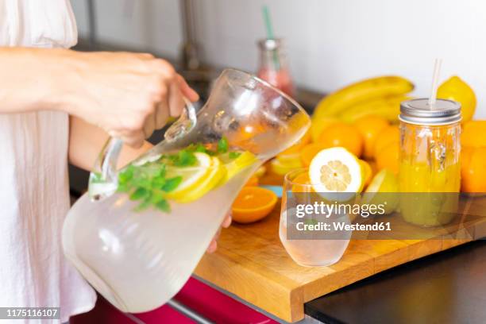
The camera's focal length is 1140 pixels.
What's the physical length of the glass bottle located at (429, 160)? 0.14 metres
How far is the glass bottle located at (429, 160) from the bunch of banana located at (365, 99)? 0.36 metres
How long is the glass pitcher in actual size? 0.26 metres
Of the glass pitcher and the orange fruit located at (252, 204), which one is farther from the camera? The orange fruit
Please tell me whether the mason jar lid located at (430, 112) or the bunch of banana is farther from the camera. The bunch of banana
